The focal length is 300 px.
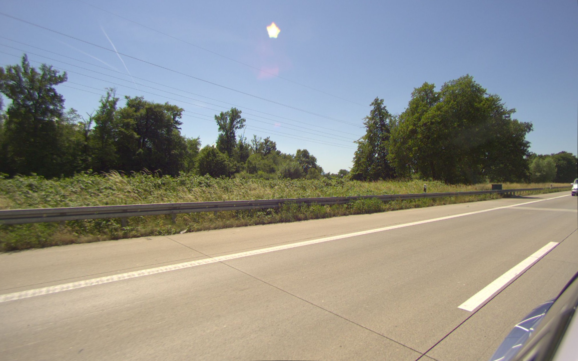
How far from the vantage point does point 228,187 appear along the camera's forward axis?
13244 mm

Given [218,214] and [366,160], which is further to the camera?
[366,160]

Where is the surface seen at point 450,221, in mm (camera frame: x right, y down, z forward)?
(5794, 1518, 10486)

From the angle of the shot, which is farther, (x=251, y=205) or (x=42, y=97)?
(x=42, y=97)

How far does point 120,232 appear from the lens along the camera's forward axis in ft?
24.1

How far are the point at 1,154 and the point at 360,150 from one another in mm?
80322

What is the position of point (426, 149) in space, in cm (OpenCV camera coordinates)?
(1690, -323, 3567)

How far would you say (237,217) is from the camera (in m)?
10.0

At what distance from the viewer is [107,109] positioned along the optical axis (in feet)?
235

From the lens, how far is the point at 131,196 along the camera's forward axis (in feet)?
33.1

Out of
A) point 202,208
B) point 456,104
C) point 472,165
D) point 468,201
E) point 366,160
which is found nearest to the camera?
point 202,208

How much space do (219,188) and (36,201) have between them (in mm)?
5987

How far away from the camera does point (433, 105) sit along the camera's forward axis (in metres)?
33.7

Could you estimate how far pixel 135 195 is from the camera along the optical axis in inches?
385

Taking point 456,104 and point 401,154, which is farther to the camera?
point 401,154

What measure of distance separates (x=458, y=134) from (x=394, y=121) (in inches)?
539

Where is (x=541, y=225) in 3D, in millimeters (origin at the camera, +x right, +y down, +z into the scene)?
(8327, 1499, 9695)

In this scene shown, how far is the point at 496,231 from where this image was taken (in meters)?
8.50

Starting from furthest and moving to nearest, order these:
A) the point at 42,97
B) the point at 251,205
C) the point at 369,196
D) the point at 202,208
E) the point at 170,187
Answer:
the point at 42,97 > the point at 369,196 > the point at 170,187 > the point at 251,205 > the point at 202,208

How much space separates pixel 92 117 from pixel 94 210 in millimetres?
80427

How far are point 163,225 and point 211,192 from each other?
13.4ft

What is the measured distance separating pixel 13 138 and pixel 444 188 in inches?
3318

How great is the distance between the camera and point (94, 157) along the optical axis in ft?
236
